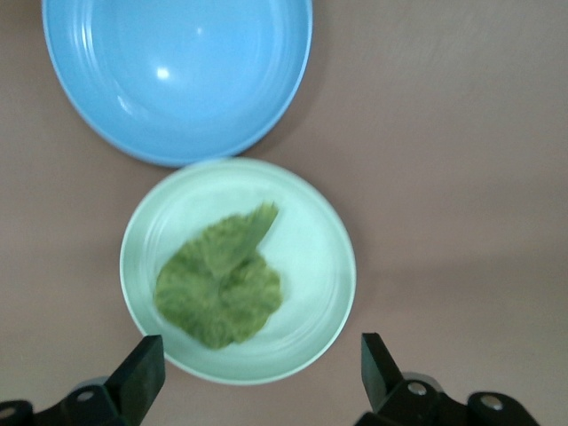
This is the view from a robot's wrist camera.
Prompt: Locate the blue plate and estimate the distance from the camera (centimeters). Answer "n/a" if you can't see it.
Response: (177, 72), 27 cm

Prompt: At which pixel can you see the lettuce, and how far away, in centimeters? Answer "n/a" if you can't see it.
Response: (221, 284), 29 cm

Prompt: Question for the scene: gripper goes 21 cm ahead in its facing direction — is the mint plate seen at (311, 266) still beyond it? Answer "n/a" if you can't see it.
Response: nope

